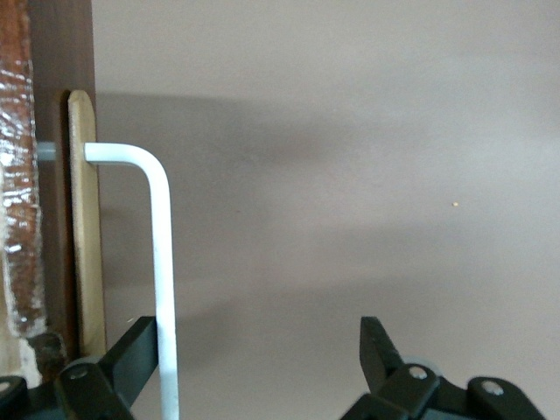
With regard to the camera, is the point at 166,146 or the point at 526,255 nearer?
the point at 166,146

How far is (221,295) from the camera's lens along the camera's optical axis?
0.993 ft

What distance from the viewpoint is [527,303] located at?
40.3cm

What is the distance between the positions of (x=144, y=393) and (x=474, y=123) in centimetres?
42.9

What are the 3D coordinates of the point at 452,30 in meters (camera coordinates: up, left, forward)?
(0.202, -0.187, 0.369)

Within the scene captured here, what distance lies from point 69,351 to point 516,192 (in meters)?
0.45

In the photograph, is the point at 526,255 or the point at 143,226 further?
the point at 526,255

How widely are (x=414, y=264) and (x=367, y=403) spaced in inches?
11.64

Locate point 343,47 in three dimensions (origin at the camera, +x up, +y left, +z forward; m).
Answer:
(0.164, -0.060, 0.333)

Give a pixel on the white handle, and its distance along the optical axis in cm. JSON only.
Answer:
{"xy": [163, 263], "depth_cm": 13.3}

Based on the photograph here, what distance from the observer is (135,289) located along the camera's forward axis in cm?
28.2

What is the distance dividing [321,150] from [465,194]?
0.18 metres

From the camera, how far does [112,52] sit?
276mm

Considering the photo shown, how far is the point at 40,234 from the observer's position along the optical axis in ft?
0.36

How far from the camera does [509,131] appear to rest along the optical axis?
39.3cm

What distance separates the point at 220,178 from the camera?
11.87 inches

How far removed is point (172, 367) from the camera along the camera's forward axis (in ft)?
0.46

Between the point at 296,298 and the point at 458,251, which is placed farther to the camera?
the point at 458,251
